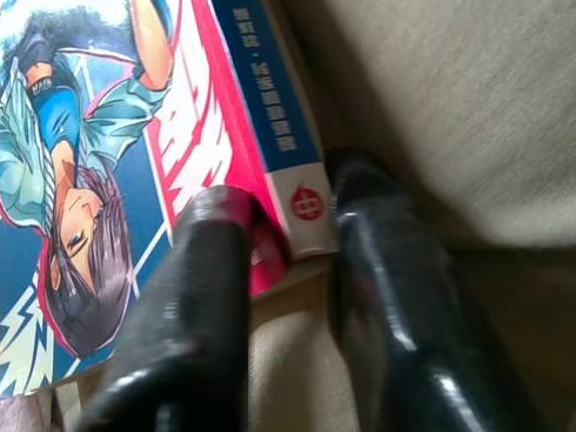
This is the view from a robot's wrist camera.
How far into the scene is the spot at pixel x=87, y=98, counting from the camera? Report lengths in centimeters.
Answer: 15.3 centimeters
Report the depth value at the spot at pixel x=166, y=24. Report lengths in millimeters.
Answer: 121 millimeters
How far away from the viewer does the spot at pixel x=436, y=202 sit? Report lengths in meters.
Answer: 0.086 meters
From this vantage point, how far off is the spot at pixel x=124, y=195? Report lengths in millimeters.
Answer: 140 millimeters
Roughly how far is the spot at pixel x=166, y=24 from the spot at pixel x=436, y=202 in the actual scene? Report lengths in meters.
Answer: 0.085 meters
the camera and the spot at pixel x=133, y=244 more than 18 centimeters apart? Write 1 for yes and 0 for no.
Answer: 0
